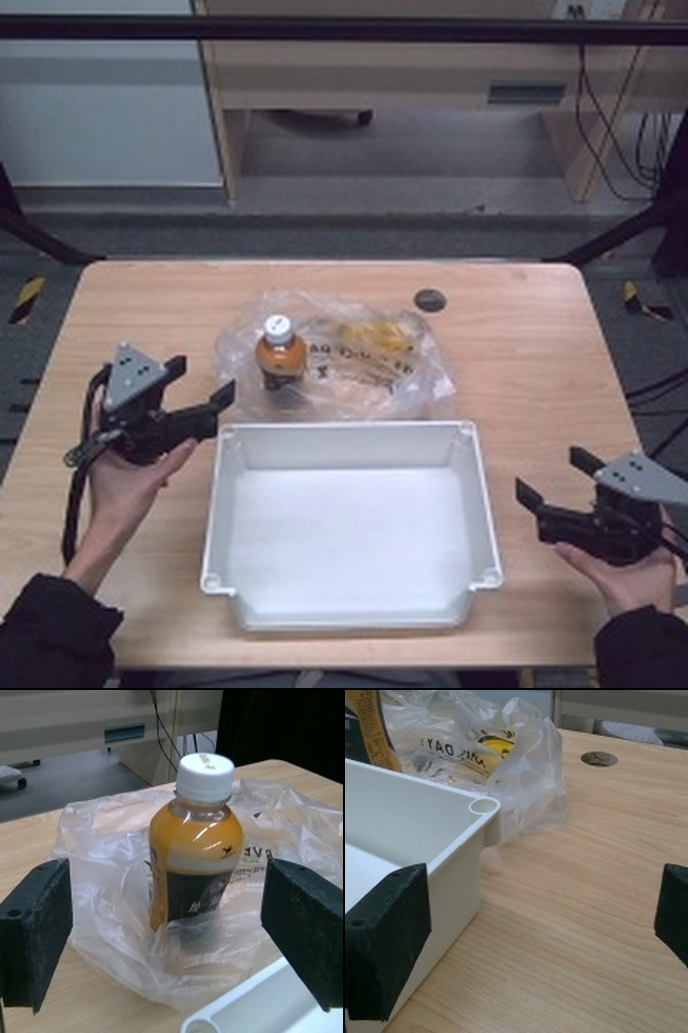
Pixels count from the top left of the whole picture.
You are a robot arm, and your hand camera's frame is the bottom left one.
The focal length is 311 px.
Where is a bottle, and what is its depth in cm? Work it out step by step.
Pixel: (196, 847)
Edges: (149, 842), (243, 842)
Apparent span = 243 - 149 = 94 px
Actual span ≈ 5.5 cm
Depth = focal length · actual span / apparent span = 311 · 5.5 / 94 = 18.2 cm
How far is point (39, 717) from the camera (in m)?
1.25
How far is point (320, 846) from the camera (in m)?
0.31
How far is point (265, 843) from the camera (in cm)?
34.1
